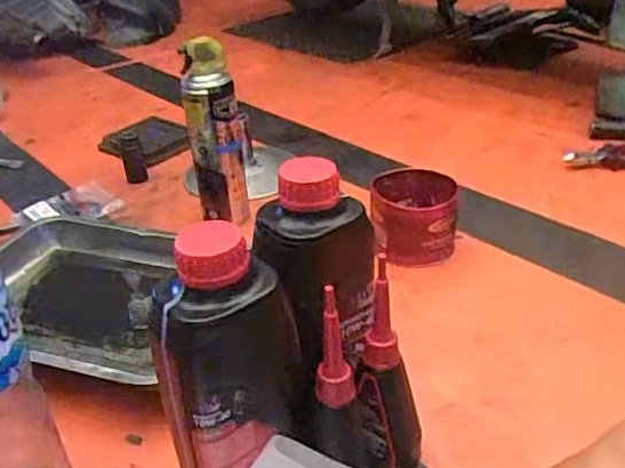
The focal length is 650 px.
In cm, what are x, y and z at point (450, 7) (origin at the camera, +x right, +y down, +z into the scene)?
(37.8, -62.3, 180.5)

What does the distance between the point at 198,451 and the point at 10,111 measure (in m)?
1.242

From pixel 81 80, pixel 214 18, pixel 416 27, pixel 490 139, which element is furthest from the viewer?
pixel 214 18

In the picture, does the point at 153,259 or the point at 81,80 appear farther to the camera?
the point at 81,80

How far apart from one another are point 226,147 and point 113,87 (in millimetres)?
776

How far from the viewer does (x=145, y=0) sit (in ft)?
6.284

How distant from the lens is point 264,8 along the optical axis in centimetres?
225.7

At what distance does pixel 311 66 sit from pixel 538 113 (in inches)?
20.37

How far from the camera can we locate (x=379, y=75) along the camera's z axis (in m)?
1.352

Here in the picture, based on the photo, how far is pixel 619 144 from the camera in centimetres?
98.6

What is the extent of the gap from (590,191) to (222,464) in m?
0.675

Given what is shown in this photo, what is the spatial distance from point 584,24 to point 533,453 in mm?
1353

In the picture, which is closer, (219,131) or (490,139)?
(219,131)

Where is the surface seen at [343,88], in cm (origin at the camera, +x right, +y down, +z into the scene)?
(6.1, -28.9, 129.0)

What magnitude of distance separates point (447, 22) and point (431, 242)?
1.265m

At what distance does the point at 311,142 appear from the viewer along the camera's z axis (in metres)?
1.133

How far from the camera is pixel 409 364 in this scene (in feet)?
2.041

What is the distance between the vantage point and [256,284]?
39.8 cm

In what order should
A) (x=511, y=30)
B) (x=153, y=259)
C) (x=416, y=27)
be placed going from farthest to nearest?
(x=416, y=27) > (x=511, y=30) > (x=153, y=259)

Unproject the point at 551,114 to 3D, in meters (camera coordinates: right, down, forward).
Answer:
(0.424, -0.213, 1.183)

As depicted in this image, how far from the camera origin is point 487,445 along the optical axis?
54.3 cm

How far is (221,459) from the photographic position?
0.430 m
